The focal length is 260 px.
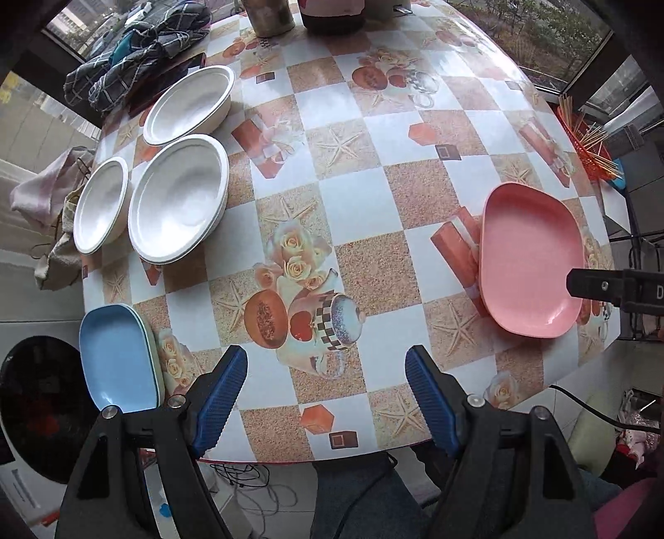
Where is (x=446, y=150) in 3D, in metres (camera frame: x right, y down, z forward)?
(0.117, -0.129, 0.206)

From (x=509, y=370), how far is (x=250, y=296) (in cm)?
24.7

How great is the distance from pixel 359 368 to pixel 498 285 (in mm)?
144

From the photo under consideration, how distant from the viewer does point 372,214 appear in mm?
209

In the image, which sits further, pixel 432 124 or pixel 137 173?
pixel 137 173

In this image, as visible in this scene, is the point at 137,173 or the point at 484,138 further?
the point at 137,173

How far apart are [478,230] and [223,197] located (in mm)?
217

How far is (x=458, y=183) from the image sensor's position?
0.202 m

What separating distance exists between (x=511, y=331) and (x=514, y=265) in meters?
0.062

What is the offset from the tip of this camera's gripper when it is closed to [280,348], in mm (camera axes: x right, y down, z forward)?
(-38, 20, 78)

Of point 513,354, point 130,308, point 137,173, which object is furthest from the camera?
point 137,173

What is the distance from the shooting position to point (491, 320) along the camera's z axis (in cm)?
18.9

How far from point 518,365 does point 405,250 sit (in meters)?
0.156

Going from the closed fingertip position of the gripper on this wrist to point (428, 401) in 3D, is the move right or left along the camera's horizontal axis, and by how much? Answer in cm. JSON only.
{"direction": "right", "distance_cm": 3.8}

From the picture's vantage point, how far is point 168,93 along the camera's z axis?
208 mm

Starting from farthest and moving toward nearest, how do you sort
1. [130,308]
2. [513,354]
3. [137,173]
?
[137,173] → [130,308] → [513,354]

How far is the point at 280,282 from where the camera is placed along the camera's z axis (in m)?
0.214

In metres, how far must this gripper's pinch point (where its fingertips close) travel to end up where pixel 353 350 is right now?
0.077

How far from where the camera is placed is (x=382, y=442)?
0.624ft

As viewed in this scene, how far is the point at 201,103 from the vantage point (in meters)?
0.242

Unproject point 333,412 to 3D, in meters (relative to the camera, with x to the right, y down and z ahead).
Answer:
(0.005, 0.111, 0.199)

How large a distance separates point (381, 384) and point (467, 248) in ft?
0.454

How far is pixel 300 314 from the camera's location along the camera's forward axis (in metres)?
0.210

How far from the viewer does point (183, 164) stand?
21.4 cm

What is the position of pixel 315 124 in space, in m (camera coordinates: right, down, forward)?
(-0.012, -0.160, 0.223)

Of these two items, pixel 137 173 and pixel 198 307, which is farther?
pixel 137 173

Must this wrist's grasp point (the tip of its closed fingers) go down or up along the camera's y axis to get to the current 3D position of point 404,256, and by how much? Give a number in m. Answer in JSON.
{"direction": "up", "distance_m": 0.057}
